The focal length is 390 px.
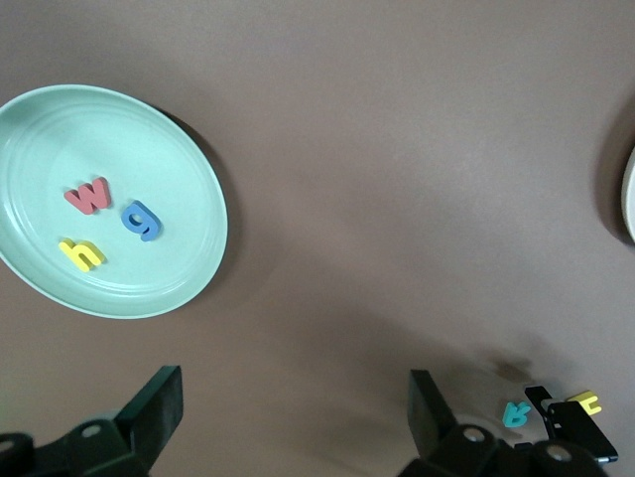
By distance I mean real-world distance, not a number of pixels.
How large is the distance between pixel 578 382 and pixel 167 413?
486 millimetres

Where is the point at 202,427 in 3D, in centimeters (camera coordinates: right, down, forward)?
(-13.8, 21.7, 44.8)

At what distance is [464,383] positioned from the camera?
44.0cm

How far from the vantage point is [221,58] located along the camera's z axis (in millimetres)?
290

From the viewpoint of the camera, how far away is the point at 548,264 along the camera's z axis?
0.379 metres

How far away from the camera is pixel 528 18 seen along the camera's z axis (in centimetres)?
28.8

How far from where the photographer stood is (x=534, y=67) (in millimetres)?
303

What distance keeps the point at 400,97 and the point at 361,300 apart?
19.1 cm

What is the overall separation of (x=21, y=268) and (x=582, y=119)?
49.4cm

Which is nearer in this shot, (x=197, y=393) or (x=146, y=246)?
(x=146, y=246)

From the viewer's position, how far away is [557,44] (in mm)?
297

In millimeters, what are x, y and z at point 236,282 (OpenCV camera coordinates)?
(-81, 38, 370)

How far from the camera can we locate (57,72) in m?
0.288

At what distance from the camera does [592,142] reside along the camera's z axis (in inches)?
13.00

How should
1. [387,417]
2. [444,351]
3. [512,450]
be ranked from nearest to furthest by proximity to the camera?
[512,450], [444,351], [387,417]

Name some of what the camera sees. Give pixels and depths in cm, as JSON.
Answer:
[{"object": "green plate", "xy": [179, 159], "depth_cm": 31.3}]

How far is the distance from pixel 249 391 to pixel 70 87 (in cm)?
33.1

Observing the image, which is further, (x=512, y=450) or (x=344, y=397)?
(x=344, y=397)
